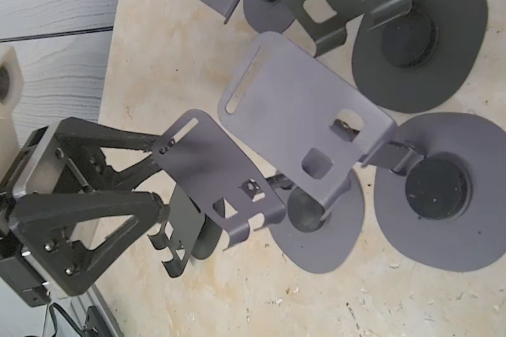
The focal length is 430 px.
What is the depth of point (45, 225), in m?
0.230
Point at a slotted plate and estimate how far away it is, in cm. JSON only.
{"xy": [290, 106], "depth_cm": 22.2}
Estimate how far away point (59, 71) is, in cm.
71.8
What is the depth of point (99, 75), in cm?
75.2
